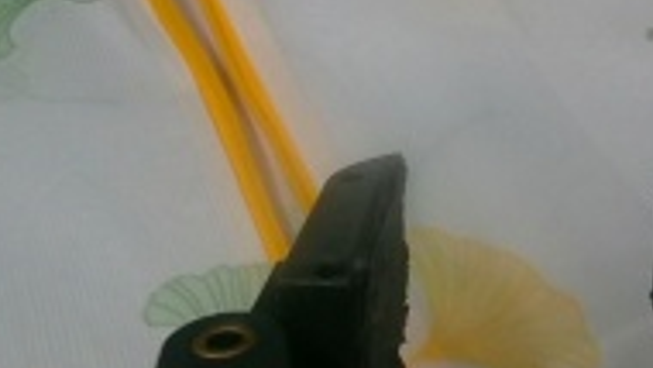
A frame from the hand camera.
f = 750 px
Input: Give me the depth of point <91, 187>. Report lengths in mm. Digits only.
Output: 202
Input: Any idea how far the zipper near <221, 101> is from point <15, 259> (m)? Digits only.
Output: 0.063
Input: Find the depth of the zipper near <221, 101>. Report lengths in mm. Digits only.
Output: 208
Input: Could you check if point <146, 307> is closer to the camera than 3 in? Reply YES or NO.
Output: NO
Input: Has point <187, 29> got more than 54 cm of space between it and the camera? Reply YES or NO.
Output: NO
